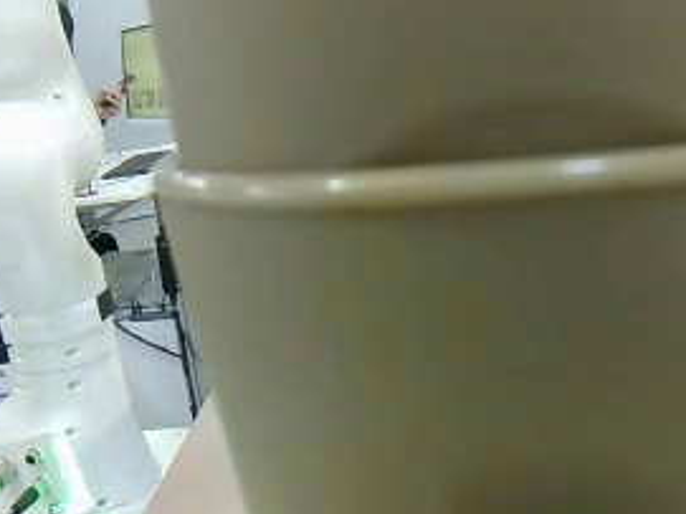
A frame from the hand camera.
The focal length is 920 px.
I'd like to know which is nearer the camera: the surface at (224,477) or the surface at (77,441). The surface at (224,477).
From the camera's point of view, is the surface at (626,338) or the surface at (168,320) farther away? The surface at (168,320).
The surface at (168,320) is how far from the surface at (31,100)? 71 in.
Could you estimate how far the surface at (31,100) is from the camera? 32 in.
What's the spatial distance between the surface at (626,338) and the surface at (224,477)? 23 in.
